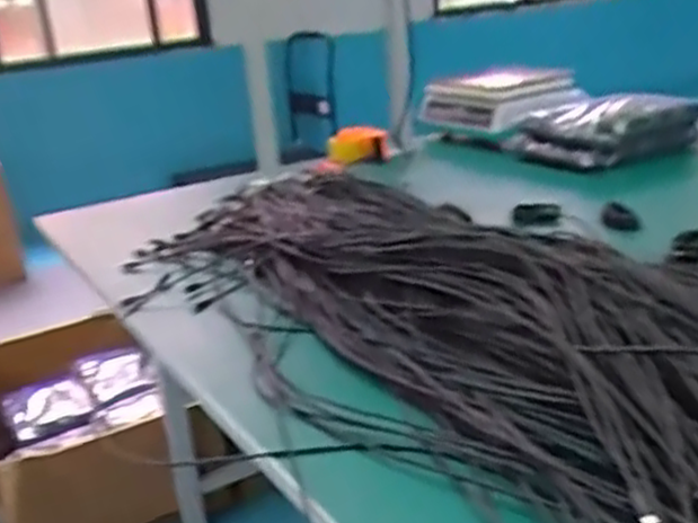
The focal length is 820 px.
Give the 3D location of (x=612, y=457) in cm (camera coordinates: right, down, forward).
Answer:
(19.5, 14.4, 60.5)

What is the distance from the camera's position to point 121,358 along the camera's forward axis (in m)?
2.457

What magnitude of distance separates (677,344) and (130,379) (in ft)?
6.166

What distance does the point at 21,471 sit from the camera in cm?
180.2

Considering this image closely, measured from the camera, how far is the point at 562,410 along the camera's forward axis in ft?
2.296

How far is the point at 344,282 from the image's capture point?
3.341ft

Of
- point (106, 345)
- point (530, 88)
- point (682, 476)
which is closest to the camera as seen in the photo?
point (682, 476)

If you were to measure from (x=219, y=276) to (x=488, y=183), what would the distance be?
2.314 feet

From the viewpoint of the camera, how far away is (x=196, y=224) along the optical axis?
4.751 ft

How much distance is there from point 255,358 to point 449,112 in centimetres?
130.7

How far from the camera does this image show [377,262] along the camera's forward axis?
102.5 cm

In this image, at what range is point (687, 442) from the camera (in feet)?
1.871

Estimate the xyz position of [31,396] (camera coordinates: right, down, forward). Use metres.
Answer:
(-0.898, 0.381, 2.304)

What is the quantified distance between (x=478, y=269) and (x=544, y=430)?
26.4 centimetres

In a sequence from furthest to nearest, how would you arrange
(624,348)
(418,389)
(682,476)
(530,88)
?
(530,88) > (418,389) > (624,348) > (682,476)

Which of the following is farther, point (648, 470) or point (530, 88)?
point (530, 88)

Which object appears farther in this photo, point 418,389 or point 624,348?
point 418,389

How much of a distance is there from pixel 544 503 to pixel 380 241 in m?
0.516

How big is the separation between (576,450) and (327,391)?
255mm

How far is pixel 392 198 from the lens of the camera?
1.302 m

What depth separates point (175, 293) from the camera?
1.140 metres

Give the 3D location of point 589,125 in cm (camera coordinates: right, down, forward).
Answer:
(46.6, -26.4, 159.3)

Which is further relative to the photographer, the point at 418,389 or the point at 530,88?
the point at 530,88
